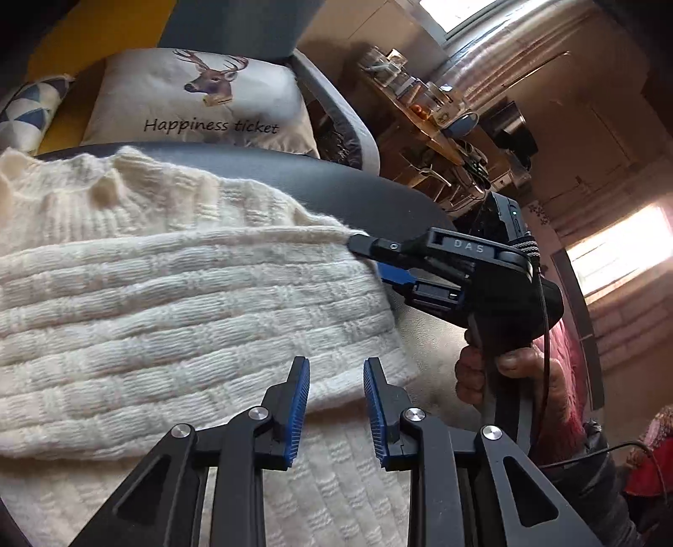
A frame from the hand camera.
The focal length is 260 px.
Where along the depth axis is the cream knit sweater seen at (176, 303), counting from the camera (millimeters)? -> 123 mm
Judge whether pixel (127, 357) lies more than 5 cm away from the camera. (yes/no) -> Yes
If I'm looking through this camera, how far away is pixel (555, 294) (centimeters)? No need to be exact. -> 14 cm
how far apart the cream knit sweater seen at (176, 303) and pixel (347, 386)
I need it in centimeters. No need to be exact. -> 11 cm
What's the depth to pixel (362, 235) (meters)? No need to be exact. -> 0.21 m
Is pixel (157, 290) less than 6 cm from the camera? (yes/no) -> No
